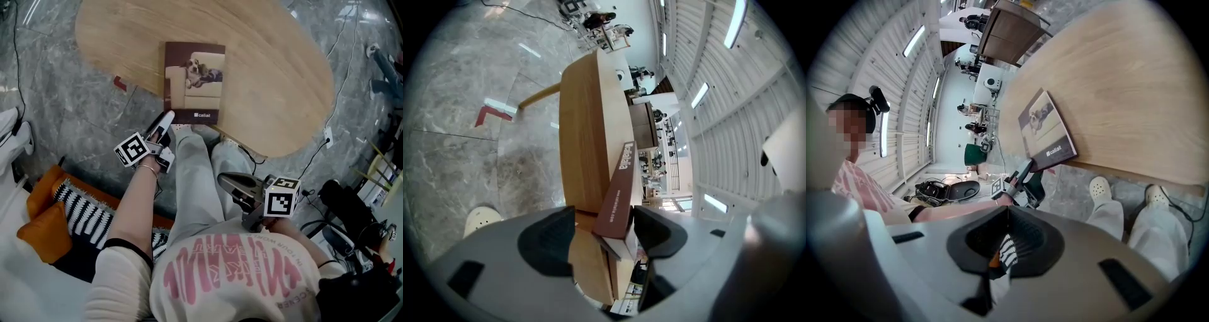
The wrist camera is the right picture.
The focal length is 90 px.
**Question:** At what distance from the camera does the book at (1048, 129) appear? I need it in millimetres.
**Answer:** 258 mm from the camera.

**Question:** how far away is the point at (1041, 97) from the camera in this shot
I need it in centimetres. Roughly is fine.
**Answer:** Looks like 27 cm.

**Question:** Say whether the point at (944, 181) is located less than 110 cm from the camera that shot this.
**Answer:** No

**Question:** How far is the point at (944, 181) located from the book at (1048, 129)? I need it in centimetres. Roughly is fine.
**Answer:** I get 340 cm.

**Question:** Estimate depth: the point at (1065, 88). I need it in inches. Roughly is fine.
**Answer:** That's 8 in.

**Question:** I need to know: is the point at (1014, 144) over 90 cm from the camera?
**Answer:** No

